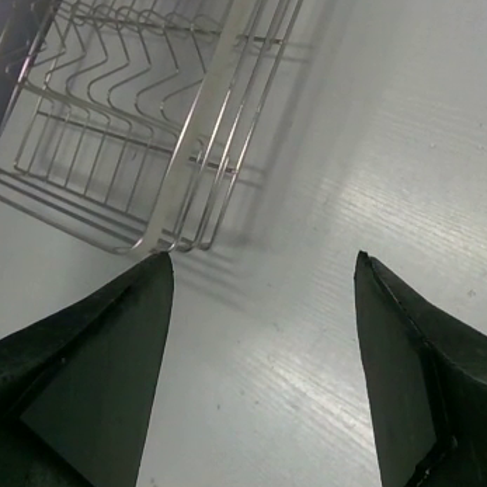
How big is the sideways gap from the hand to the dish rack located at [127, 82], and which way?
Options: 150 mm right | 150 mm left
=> 150 mm left
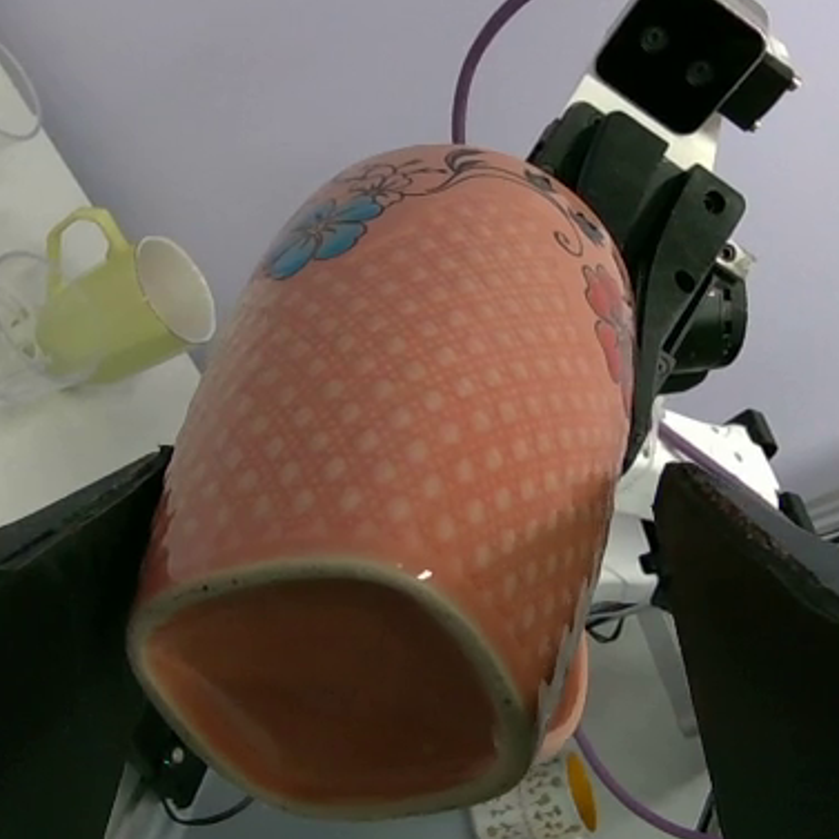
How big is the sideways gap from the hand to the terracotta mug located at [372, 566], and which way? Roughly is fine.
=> 3 mm left.
